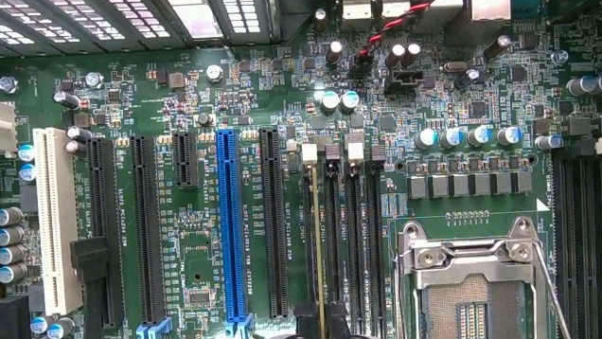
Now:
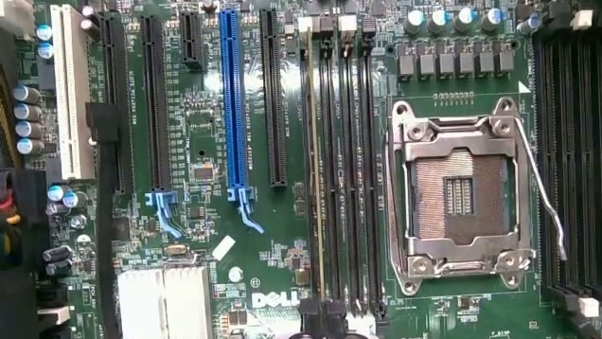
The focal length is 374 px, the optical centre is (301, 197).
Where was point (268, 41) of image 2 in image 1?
[268, 163]
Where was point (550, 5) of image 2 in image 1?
[570, 119]
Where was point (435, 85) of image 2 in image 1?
[448, 203]
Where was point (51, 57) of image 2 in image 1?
[33, 180]
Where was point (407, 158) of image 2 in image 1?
[418, 286]
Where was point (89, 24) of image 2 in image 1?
[75, 145]
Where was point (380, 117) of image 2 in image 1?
[389, 239]
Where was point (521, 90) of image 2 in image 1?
[539, 208]
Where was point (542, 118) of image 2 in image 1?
[562, 240]
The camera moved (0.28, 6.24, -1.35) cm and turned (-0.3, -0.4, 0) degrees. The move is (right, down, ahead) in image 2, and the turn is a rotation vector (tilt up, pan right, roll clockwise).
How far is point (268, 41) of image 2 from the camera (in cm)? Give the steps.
Same point in image 1: (268, 163)
Lens distortion: small
With the camera's turn undone = (268, 163) rotated by (0.3, 0.4, 0) degrees = (271, 161)
Parallax in y = 161 − 41 = 120 px
Pixels from centre = 161 − 197 = -36 px
Depth = (focal length × move down − pixels from centre × move ahead) / parallax = (374 × 6.24 − (-36) × (-1.35)) / 120 = (2333.76 − 48.6) / 120 = 2285.16 / 120 = 19.0 cm
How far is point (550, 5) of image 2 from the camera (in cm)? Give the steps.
Same point in image 1: (570, 119)
Lens distortion: small
With the camera's turn undone = (570, 119) rotated by (0.3, 0.4, 0) degrees = (574, 117)
Parallax in y = 117 − 5 = 112 px
Pixels from centre = 117 − 197 = -80 px
Depth = (focal length × move down − pixels from centre × move ahead) / parallax = (374 × 6.24 − (-80) × (-1.35)) / 112 = (2333.76 − 108) / 112 = 2225.76 / 112 = 19.9 cm
